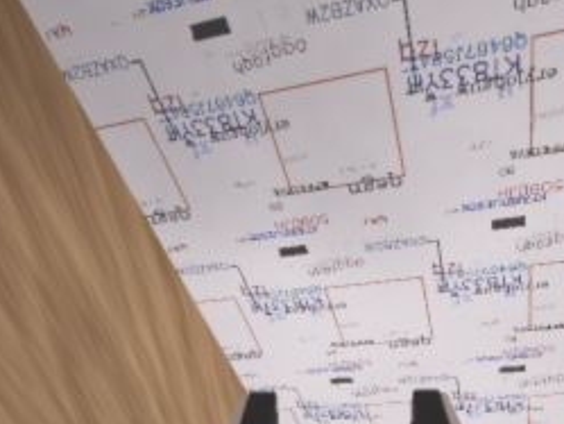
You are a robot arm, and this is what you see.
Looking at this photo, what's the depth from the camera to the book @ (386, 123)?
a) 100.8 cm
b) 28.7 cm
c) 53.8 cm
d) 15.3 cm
d
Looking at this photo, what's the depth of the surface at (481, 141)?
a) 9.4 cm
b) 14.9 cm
b
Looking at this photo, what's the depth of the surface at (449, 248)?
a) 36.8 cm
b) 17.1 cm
b
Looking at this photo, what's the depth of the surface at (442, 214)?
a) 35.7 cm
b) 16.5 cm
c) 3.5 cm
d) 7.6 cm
b
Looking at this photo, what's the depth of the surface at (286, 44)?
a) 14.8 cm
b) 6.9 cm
a
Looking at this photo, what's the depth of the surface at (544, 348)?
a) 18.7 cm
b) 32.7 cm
a
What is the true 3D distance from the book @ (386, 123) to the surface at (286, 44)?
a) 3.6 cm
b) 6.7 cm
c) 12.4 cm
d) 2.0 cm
a
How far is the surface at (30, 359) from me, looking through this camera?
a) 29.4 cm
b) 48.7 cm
a
